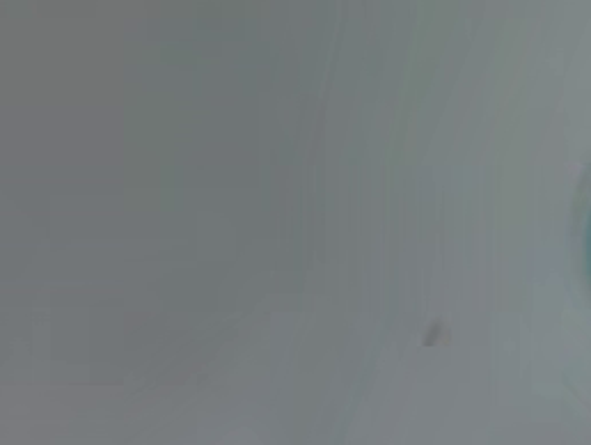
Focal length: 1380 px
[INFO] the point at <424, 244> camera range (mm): 218
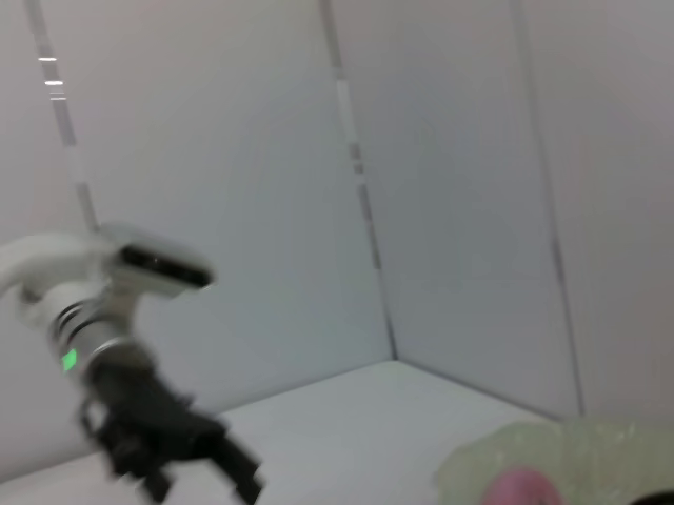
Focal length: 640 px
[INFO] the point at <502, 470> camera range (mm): 510
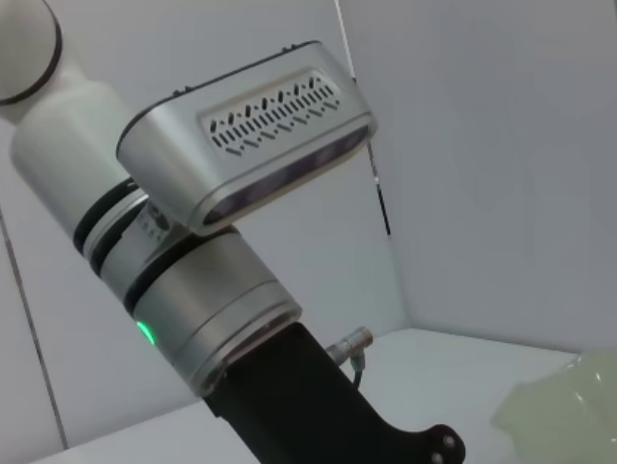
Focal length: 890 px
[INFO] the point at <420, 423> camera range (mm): 723
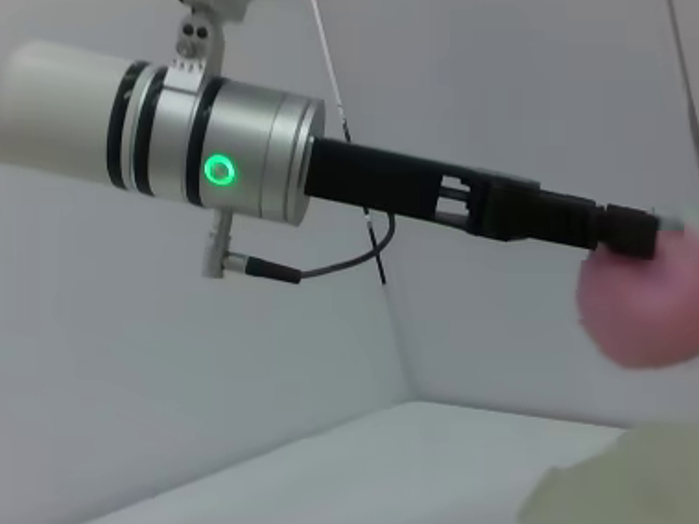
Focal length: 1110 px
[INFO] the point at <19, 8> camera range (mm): 897
